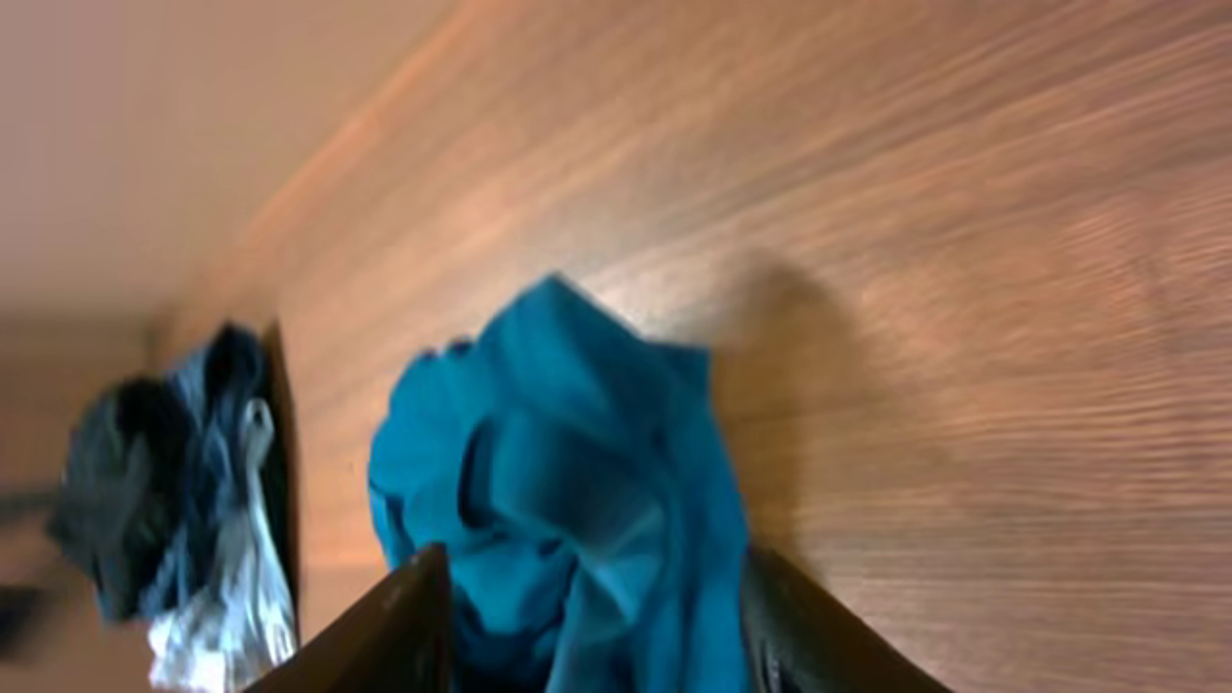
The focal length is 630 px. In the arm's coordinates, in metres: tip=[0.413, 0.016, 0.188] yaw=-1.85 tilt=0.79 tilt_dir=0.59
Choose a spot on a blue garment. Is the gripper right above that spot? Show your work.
Blue garment: at (549, 464)
Where the gripper would land: (914, 451)
Gap right in the picture: about -0.098 m
Gap up in the picture: about -0.002 m
Picture right, in the arm's axes = (cos(yaw), sin(yaw)) = (cos(-1.85), sin(-1.85)) = (-0.276, -0.961)
Picture up, in the arm's axes = (-sin(yaw), cos(yaw)) = (0.961, -0.276)
Move = gap right * picture right + gap up * picture up = -0.098 * (-0.276, -0.961) + (-0.002) * (0.961, -0.276) = (0.025, 0.095) m
Target = tip + move = (0.413, 0.016) + (0.025, 0.095) = (0.438, 0.111) m
Length of the move = sqrt(0.025^2 + 0.095^2) = 0.098 m
Lined up (within 0.02 m)? 0.098 >= 0.02, so no
